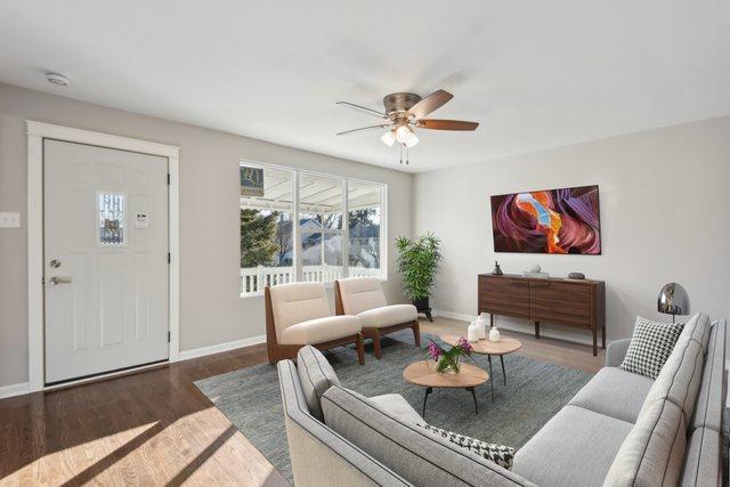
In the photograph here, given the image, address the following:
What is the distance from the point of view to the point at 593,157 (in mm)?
4520

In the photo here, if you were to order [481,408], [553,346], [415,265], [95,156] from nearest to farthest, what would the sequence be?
1. [481,408]
2. [95,156]
3. [553,346]
4. [415,265]

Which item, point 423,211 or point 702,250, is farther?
point 423,211

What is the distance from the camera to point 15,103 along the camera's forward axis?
118 inches

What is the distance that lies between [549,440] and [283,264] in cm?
389

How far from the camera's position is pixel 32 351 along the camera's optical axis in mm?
3039

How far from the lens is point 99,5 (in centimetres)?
199

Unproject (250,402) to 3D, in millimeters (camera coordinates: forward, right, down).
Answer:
(2898, -908, 1255)

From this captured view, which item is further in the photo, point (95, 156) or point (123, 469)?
point (95, 156)

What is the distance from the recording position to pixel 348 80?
2861 mm

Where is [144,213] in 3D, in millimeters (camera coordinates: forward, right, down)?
(3650, -2201, -296)

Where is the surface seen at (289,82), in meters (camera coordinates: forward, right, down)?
(2.92, -0.60, -1.28)

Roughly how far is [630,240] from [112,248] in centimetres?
556

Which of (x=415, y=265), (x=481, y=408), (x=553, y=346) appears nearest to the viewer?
(x=481, y=408)

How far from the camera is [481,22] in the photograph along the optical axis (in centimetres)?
213

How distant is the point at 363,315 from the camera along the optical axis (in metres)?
4.15

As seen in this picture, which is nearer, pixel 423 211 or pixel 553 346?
pixel 553 346

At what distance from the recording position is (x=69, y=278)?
3232 millimetres

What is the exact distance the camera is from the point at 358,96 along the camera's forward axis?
3156mm

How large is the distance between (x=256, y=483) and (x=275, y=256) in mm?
3184

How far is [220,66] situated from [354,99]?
1.11 meters

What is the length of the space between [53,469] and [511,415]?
113 inches

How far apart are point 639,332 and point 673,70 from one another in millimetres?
1927
